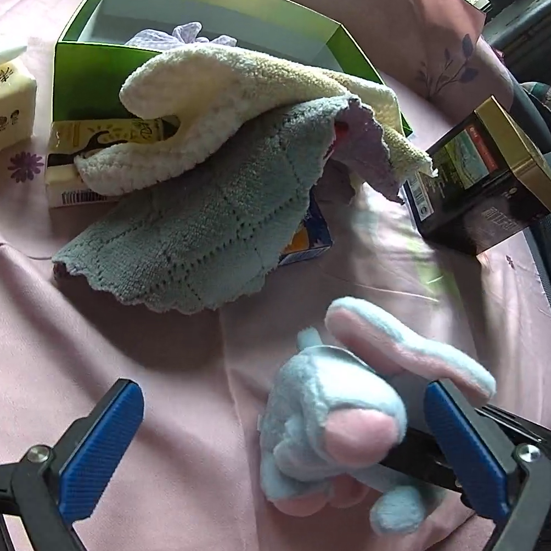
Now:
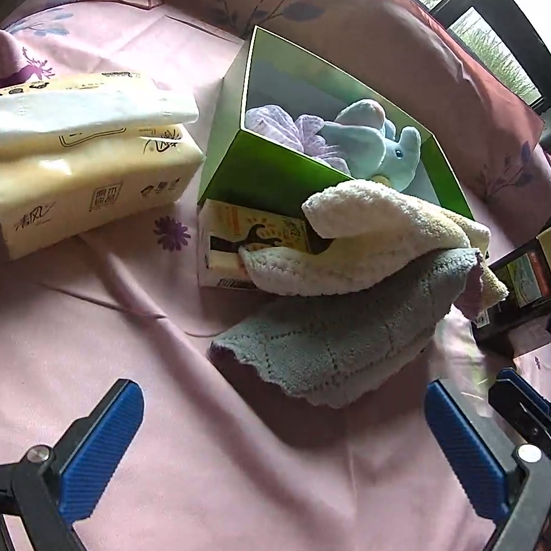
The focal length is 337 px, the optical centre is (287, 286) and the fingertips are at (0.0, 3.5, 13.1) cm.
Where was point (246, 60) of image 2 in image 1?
out of view
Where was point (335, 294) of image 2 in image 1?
[170, 178]
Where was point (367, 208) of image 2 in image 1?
[179, 69]
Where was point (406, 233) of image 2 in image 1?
[229, 82]
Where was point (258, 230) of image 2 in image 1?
[100, 136]
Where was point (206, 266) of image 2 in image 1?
[45, 185]
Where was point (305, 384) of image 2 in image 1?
[138, 287]
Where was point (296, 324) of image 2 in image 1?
[132, 221]
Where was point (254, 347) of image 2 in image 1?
[85, 254]
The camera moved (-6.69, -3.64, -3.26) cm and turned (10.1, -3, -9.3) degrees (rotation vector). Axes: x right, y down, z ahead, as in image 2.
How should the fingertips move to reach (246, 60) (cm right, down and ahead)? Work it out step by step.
Match in image 1: out of view, so can't triangulate
Depth by eye ~ 21.7 cm
Right of the camera ~ -3.2 cm
Down from the camera ~ -17.4 cm
From the fingertips = (right, down, depth) - fingertips = (-3.2, -17.4, 21.7) - (0.0, 3.5, 13.1) = (-3.2, -20.9, 8.6) cm
Would the fingertips close on that exact spot? no
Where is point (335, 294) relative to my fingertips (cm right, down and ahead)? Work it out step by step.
Match in image 1: (170, 178)
Lens distortion: noticeable, but triangulation still works here
Corrected for the turn = (170, 178) rotated by (-10.1, 3, 9.3) degrees = (207, 227)
Shift in x = 207 - 335 = -128 px
Pixels from centre = 207 - 287 = -80 px
Depth = (focal length * move right - pixels from centre * move ahead) / shift = (337 * (-6.69) - (-80) * (-3.26)) / (-128) = (-2254.53 - 260.8) / (-128) = -2515.33 / (-128) = 19.7 cm
Right of the camera = (x - centre x) * depth / focal length = (335 - 287) * 19.7 / 337 = 2.8 cm
Down from the camera = (y - centre y) * depth / focal length = (294 - 286) * 19.7 / 337 = 0.5 cm
From the fingertips = (right, down, depth) - fingertips = (2.8, 0.5, 19.7) - (0.0, 3.5, 13.1) = (2.8, -3.0, 6.6) cm
Would the fingertips close on that exact spot? no
